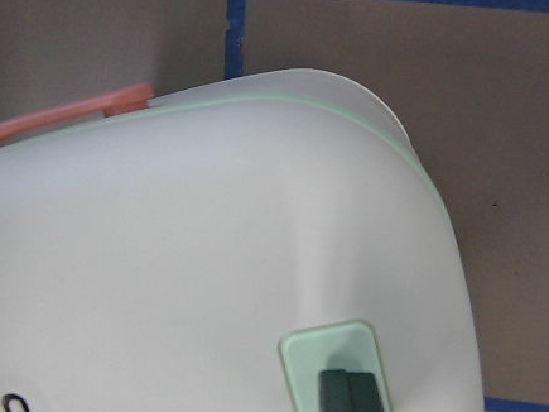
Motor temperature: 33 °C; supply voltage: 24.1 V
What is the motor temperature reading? 33 °C
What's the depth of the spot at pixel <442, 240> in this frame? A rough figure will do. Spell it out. sixteen centimetres
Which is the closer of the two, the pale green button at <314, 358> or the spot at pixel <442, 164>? the pale green button at <314, 358>
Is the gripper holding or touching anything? The dark tips at the bottom edge are over a pale green part of the white object, but it isn't clear whether they are touching it.
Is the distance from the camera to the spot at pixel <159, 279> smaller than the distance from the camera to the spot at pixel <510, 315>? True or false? true
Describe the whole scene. A large white object with rounded corners and a thin pale green line along its edge rests on a brown surface marked with blue tape. A coral-red bar sticks out along its upper left side, and a pale green rounded piece is set into it near the bottom. Two dark tips reach in over the pale green piece.
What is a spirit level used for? A spirit level is used to check whether a surface is perfectly horizontal or vertical.
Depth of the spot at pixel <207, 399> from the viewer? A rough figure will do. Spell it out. sixteen centimetres
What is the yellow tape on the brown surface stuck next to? The tape on the brown surface is blue, not yellow, and some of it is near the top of the white object.
